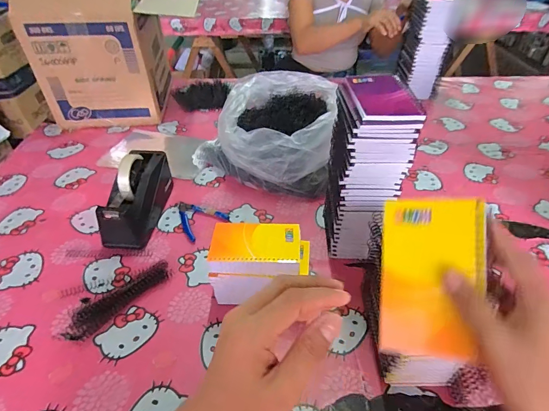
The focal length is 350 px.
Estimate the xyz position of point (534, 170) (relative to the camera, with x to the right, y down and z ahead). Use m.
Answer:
(0.630, -0.085, 0.844)

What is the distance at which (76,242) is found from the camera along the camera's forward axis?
68.3 centimetres

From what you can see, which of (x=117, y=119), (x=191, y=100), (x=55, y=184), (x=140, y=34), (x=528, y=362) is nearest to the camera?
(x=528, y=362)

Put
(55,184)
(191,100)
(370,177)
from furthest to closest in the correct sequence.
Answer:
(191,100) → (55,184) → (370,177)

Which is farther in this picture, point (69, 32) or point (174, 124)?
point (174, 124)

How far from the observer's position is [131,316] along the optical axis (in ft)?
1.809

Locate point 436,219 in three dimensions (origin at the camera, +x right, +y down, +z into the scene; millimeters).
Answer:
(140, 12, 301)

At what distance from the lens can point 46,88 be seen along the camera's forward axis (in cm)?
94.7

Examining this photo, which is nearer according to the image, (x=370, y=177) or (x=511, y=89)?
(x=370, y=177)

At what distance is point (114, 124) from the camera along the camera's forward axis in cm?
102.1

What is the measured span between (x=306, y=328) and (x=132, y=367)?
0.364m

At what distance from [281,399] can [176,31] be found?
238.7 centimetres

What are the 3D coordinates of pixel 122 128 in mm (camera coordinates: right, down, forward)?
(-431, -219, 1007)

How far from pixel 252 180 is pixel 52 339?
1.485 feet

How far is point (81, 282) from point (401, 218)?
0.542 m

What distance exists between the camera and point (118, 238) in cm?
63.4

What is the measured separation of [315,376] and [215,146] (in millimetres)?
691

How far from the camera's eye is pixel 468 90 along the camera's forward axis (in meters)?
1.233

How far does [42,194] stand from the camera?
0.803 meters

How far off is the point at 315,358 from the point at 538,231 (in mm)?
666

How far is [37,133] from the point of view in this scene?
103.2cm

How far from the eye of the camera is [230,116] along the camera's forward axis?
0.805 metres
